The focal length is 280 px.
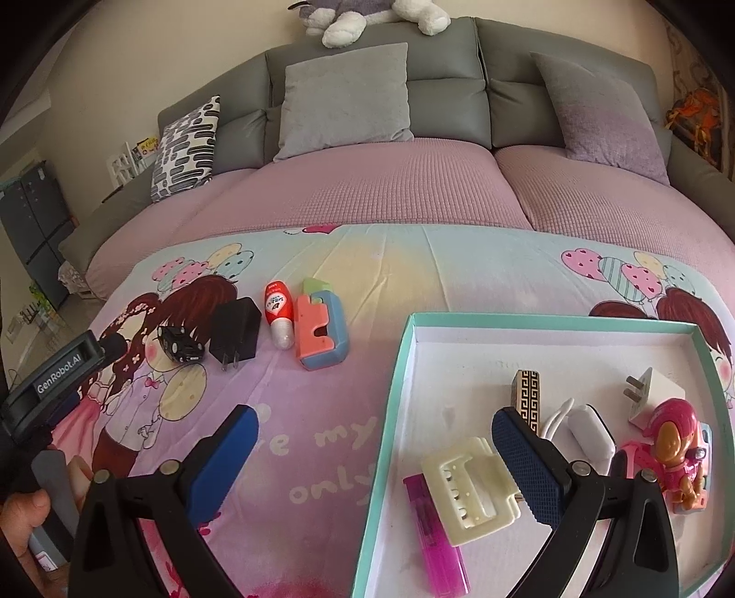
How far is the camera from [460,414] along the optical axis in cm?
17.2

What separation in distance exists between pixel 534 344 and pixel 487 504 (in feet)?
0.43

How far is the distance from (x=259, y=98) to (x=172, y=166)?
43.0 cm

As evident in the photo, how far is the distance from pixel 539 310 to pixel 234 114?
48.22 inches

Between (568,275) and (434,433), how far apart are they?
0.21 metres

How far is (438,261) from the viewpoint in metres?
0.28

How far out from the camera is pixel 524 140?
2.035ft

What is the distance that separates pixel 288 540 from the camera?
134 millimetres

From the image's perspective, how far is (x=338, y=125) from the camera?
62.3 centimetres

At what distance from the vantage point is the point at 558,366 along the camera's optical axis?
0.576ft

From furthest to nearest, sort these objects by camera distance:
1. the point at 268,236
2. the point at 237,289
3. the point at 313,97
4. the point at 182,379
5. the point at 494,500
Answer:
the point at 313,97
the point at 268,236
the point at 237,289
the point at 182,379
the point at 494,500

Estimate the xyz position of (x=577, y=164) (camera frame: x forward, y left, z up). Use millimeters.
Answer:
(457, -486, 380)

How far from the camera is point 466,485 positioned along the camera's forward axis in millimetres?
118

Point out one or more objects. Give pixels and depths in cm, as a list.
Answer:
- lighter [437, 538]: 11.9 cm
- red tube [279, 318]: 23.7 cm
- hair clip [469, 488]: 11.7 cm
- orange-and-blue block [322, 331]: 21.9 cm
- black charger [234, 334]: 22.2 cm
- teal-rimmed tray [404, 364]: 18.0 cm

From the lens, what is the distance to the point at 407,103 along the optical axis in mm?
605

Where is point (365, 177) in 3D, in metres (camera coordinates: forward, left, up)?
(0.484, 0.014, 0.279)

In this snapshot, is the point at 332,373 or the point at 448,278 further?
the point at 448,278

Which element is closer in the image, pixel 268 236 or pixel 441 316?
pixel 441 316
